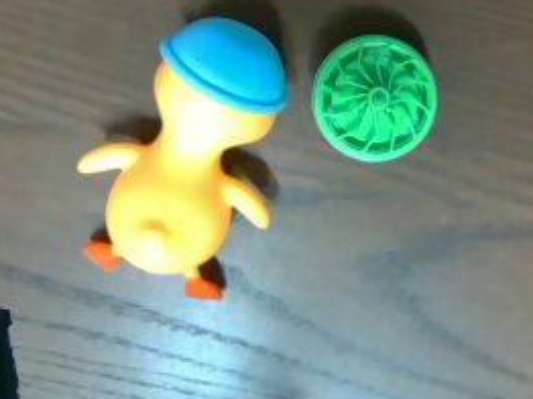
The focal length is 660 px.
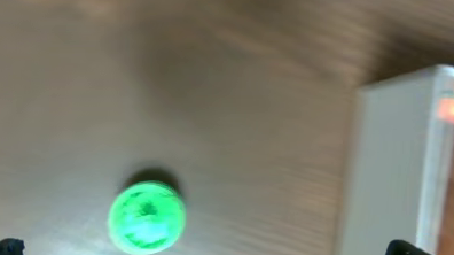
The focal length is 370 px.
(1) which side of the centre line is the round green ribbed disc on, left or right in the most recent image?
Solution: Left.
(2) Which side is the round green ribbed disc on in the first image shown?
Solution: Right.
